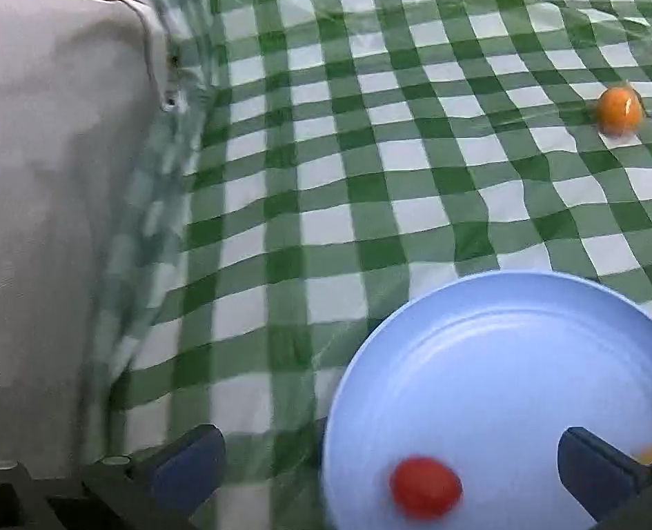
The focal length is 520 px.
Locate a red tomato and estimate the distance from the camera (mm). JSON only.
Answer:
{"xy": [425, 485], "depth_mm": 202}

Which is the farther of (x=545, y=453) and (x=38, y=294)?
(x=38, y=294)

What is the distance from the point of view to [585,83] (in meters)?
0.394

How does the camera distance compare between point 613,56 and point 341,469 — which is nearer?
point 341,469

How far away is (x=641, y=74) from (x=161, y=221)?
44.1 cm

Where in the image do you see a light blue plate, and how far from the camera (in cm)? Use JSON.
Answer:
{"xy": [520, 350], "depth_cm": 25.2}

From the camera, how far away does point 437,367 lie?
25.4 cm

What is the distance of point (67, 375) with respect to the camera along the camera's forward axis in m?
0.249

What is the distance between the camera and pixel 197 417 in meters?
0.253

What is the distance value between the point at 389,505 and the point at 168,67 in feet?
1.288

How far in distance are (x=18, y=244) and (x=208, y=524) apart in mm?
169

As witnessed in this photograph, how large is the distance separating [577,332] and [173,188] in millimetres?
297

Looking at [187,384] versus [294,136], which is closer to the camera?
[187,384]

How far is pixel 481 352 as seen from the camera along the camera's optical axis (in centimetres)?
25.5

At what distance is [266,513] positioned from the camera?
224 millimetres

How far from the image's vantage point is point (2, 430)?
190 millimetres

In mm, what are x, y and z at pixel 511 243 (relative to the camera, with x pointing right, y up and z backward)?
(115, 15, -305)

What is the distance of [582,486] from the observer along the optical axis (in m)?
0.107

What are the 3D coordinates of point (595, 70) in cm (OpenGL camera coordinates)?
(24.4, 18.9, -40.6)
